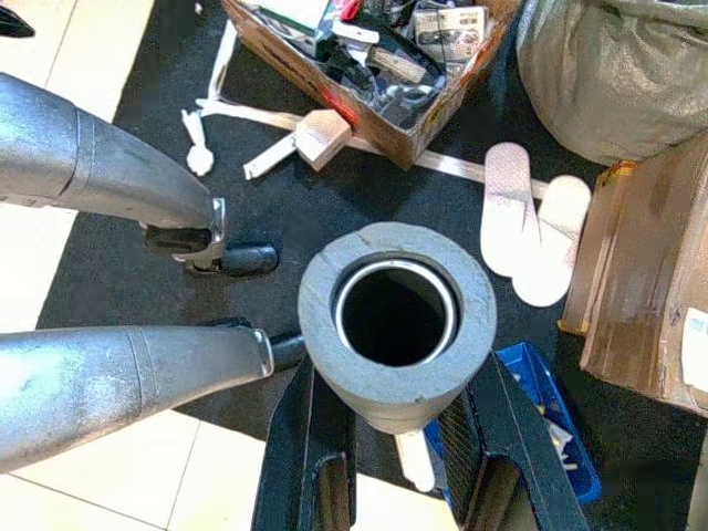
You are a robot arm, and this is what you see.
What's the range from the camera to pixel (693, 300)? About 57.6 centimetres from the camera.
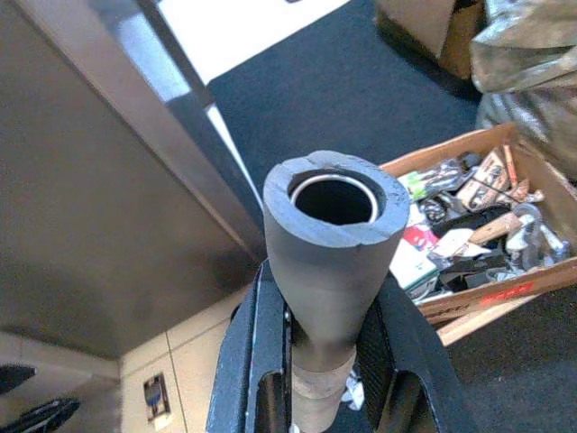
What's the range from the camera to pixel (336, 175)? About 7.5 centimetres from the camera.
